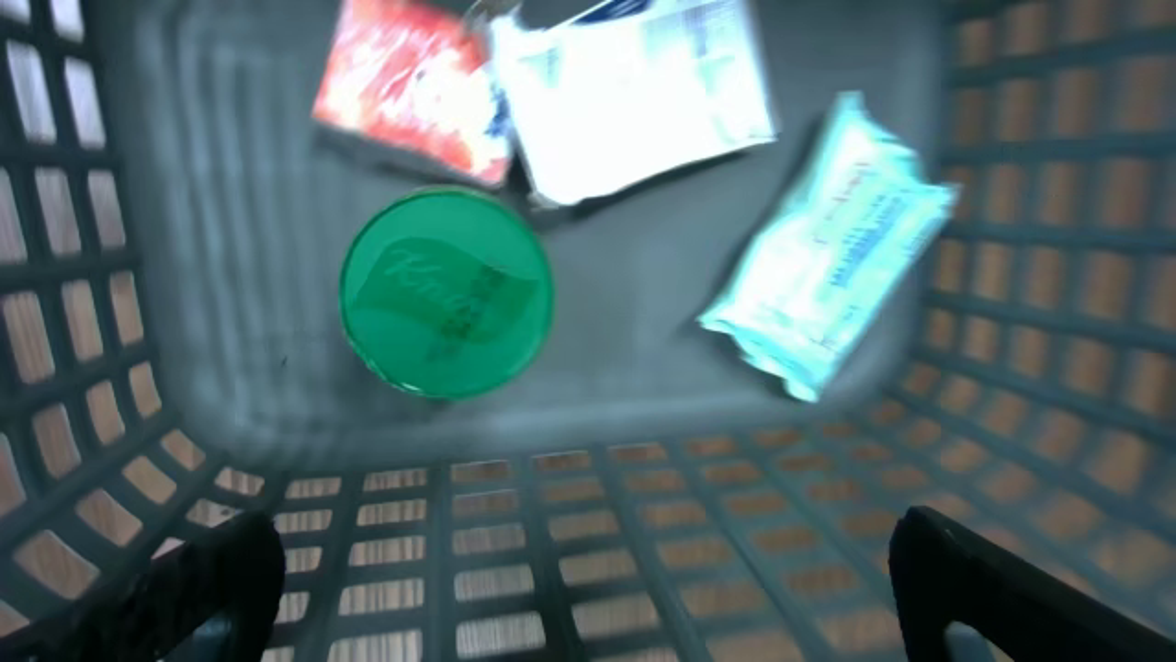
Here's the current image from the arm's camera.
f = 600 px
- I'd like to know the distance between the green-lidded jar at (x=447, y=273) and the white printed packet at (x=859, y=217).
- 18.9 centimetres
- Let's figure out how wide the green-lidded jar at (x=447, y=273) is.
- 6.3 centimetres
- Which one is farther, camera-wise: the white printed packet at (x=859, y=217) or the green-lidded jar at (x=447, y=273)?
- The white printed packet
